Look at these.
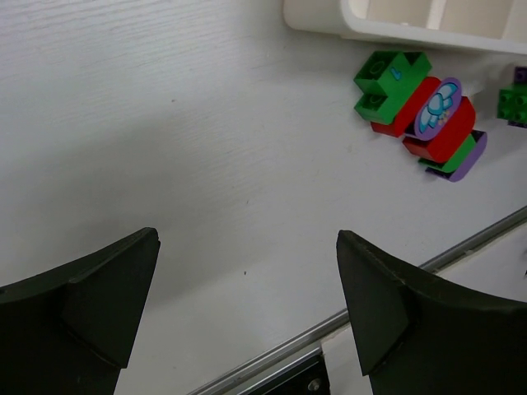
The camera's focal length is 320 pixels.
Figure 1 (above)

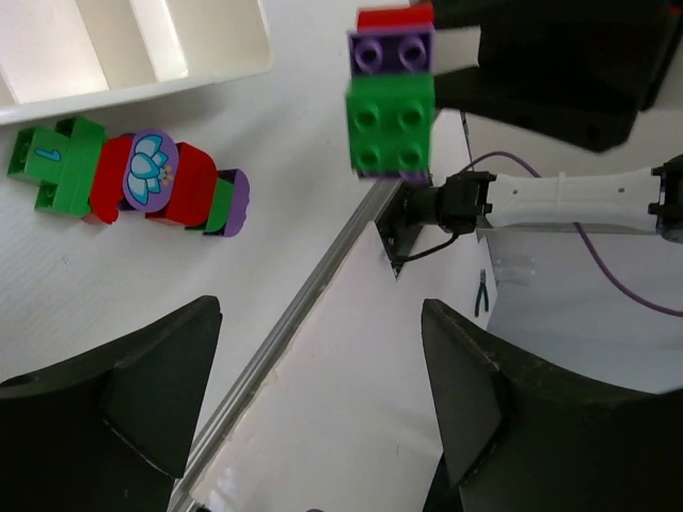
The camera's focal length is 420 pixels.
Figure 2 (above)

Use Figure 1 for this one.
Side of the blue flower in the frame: right.
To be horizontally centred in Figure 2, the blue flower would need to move right.
